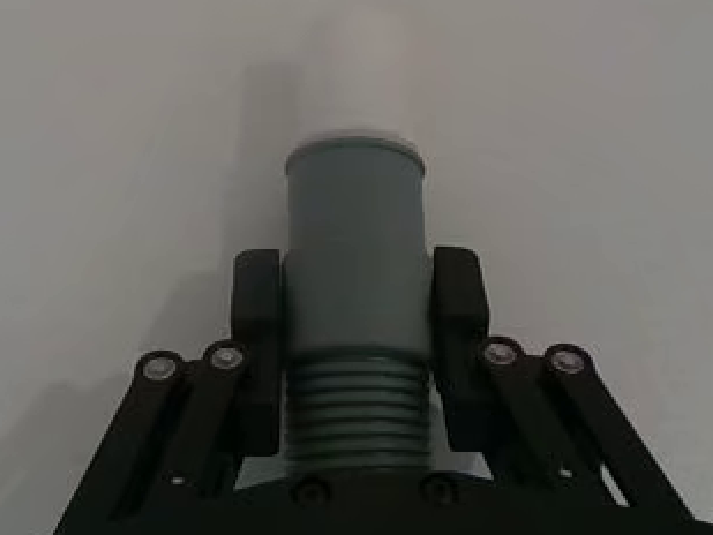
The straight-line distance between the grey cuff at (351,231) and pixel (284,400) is 3 centimetres.
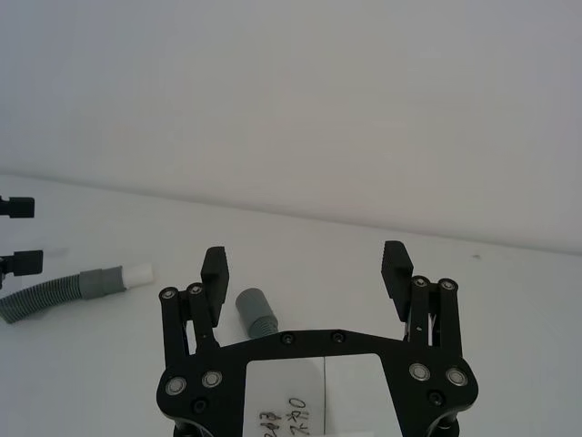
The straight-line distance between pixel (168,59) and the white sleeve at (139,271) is 24 centimetres.
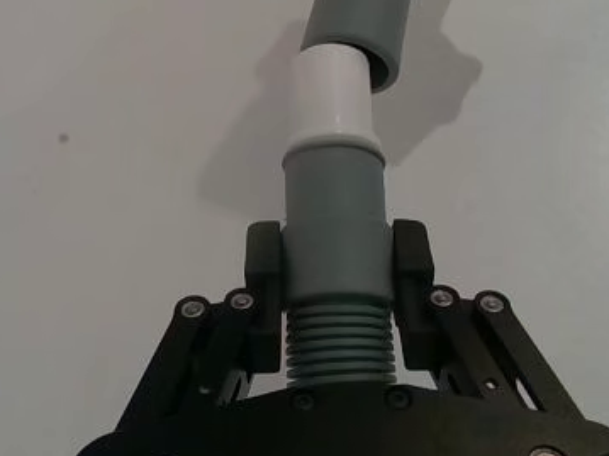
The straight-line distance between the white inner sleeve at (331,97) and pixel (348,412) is 8 centimetres.
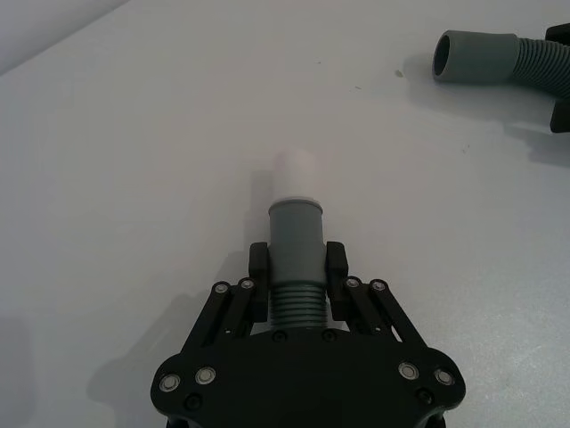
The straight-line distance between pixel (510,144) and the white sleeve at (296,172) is 14 centimetres.
